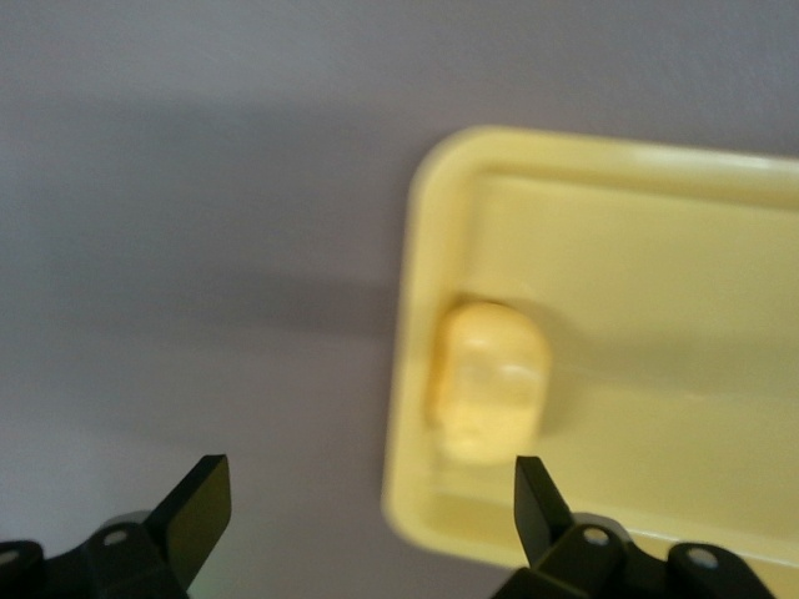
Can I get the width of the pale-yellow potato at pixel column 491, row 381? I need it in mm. Looks like 65 millimetres.
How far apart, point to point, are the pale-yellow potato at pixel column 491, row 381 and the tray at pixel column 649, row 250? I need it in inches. 4 inches
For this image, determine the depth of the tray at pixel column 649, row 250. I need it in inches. I'd say 10 inches.
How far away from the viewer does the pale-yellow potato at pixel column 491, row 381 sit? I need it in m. I'd estimate 0.25 metres.
